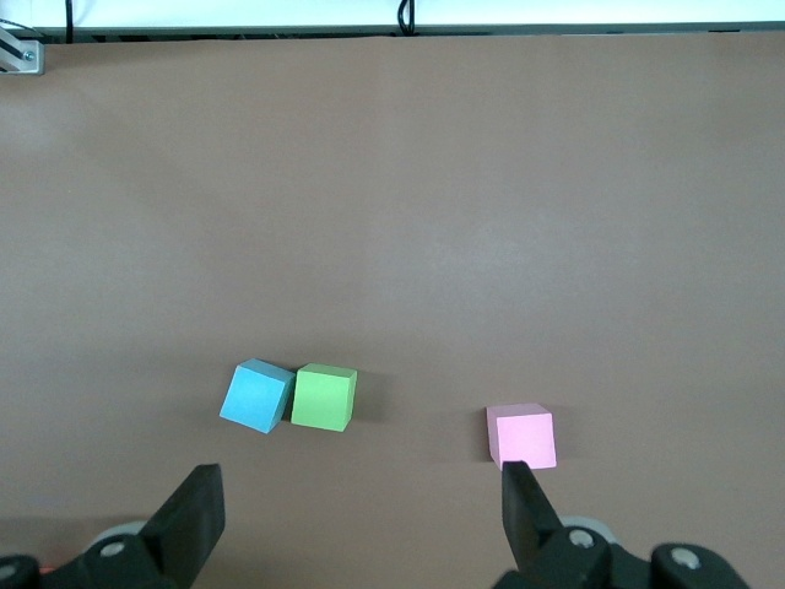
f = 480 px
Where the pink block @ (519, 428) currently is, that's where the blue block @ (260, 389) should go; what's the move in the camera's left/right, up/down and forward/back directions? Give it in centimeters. 28.7 centimeters right; 4.3 centimeters down; 0.5 centimeters back
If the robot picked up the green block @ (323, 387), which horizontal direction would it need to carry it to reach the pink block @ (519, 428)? right
